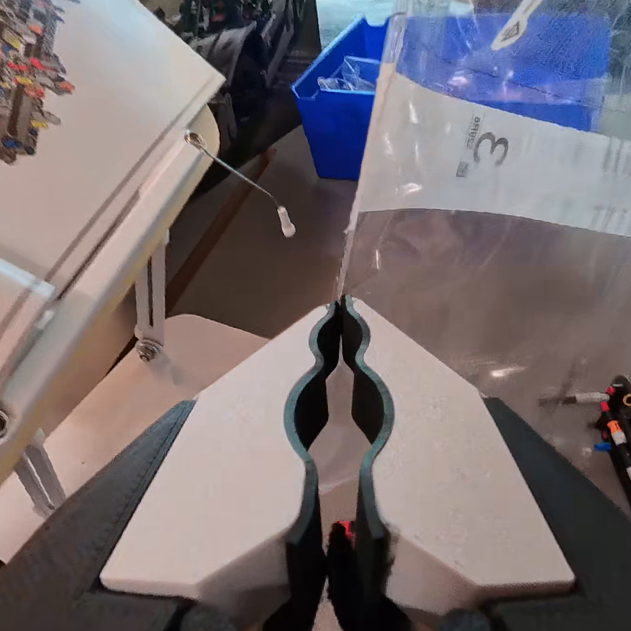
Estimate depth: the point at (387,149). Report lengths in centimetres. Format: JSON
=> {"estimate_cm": 13.4}
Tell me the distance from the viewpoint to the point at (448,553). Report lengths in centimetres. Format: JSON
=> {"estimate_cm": 6.3}
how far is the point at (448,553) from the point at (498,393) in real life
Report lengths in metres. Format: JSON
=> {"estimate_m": 0.290}
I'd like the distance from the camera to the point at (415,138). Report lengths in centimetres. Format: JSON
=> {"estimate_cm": 13.4}
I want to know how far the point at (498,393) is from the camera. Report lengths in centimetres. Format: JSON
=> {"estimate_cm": 33.0}
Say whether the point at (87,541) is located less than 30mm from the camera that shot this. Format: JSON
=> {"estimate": false}
